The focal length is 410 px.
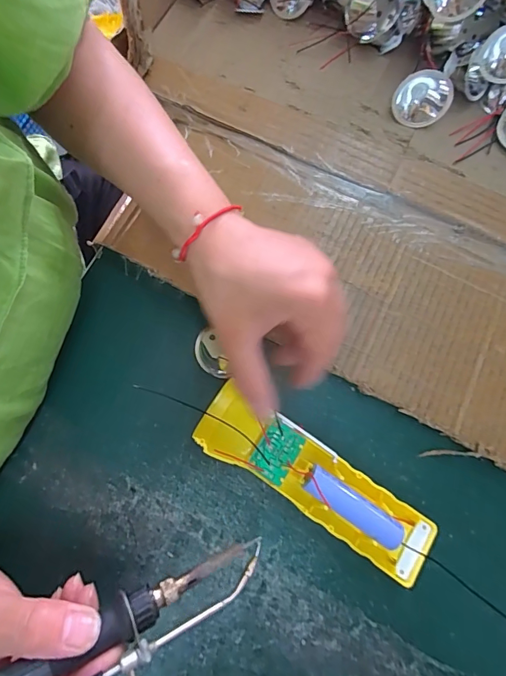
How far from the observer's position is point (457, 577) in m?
0.315

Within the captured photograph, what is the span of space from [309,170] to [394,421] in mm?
210

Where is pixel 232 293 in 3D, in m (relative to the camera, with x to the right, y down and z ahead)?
(-0.014, -0.030, 0.236)

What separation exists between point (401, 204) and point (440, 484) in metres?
0.214

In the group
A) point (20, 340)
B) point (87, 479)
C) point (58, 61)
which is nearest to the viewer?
point (58, 61)

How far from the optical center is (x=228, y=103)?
0.340 metres

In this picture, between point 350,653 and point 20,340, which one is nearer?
point 20,340

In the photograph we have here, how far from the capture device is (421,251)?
34.4 cm

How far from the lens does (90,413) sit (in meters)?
0.306

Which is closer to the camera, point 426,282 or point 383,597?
point 383,597

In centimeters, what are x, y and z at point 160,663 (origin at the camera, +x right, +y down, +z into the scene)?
(-6.2, 19.9, 28.5)

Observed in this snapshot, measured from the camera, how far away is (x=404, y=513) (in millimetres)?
303

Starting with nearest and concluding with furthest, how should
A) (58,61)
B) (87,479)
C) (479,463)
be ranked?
(58,61) → (87,479) → (479,463)

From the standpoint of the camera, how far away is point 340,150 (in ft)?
1.125

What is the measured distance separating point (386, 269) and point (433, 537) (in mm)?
188

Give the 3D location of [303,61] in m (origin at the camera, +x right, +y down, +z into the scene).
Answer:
(0.044, -0.257, 0.351)

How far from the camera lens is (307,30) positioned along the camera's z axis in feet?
1.169

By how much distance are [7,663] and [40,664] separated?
1.5 centimetres

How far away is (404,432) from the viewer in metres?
0.327

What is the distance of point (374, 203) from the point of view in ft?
1.123

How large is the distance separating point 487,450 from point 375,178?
221 millimetres

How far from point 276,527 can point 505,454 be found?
0.557 ft

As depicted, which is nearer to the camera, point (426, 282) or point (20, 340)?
point (20, 340)
